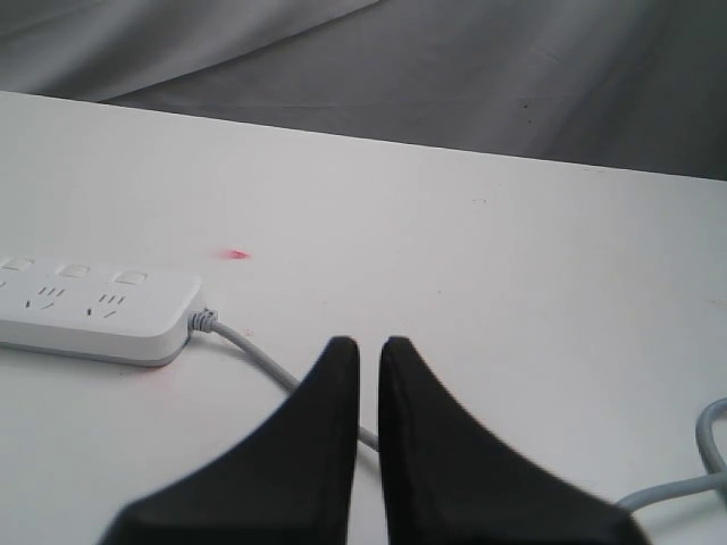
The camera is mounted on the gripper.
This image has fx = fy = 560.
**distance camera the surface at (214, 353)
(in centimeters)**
37.5 cm or so.

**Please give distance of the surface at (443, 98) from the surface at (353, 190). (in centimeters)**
approx 68.4 cm

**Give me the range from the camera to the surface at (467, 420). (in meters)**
It's about 0.083 m away.

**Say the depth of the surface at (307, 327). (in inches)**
Looks like 15.9 in.

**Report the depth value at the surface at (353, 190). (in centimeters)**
Depth: 58.3 cm.

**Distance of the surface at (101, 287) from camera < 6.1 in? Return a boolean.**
false

